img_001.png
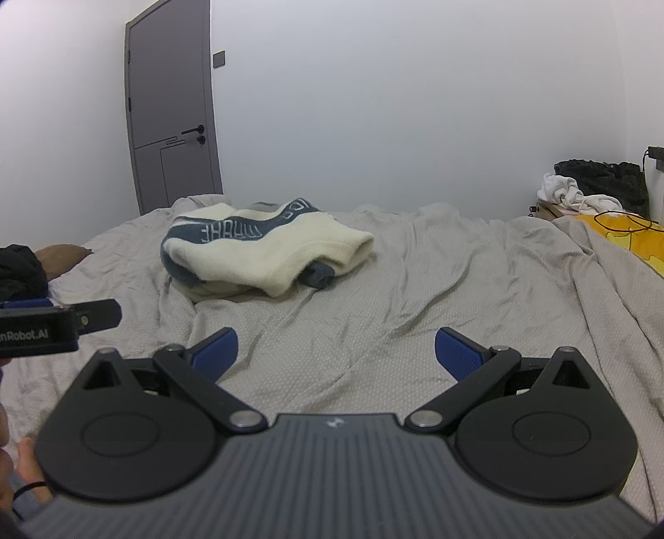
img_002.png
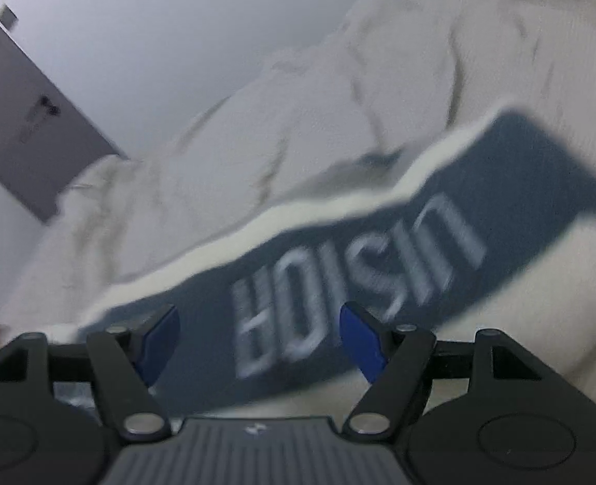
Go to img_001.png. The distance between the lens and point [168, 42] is 122.4 cm.
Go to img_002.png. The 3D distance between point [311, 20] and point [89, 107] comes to 87.0 cm.
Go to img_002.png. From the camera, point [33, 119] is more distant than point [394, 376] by 119.1 cm.
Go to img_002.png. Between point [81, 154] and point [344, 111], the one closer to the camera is point [344, 111].
